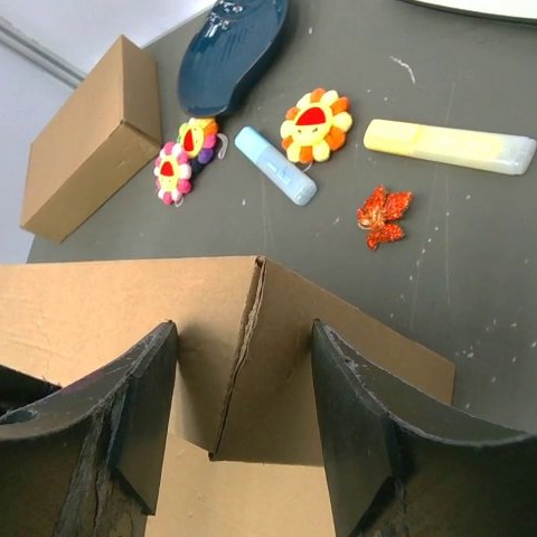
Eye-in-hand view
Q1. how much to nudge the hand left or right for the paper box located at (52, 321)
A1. 9.8 cm to the left.

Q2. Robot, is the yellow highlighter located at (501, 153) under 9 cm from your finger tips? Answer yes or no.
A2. No.

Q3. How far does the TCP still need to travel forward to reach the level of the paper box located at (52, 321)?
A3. 4.1 cm.

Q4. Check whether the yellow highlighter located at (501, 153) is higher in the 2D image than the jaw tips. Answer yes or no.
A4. Yes.

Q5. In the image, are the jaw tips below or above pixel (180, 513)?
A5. Above.

